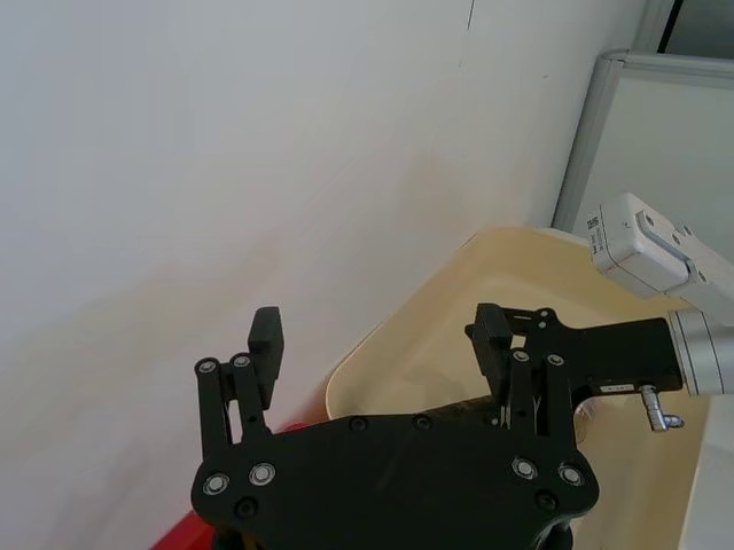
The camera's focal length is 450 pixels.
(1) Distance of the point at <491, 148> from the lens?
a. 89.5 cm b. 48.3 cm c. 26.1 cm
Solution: b
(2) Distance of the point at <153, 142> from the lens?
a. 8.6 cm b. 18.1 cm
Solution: b
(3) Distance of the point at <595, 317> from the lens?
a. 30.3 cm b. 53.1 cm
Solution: b
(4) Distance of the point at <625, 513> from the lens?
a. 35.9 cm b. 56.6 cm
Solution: a
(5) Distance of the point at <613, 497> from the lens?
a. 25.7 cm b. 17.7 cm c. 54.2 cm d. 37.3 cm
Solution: d
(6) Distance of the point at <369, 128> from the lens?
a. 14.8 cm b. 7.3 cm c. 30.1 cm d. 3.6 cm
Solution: c
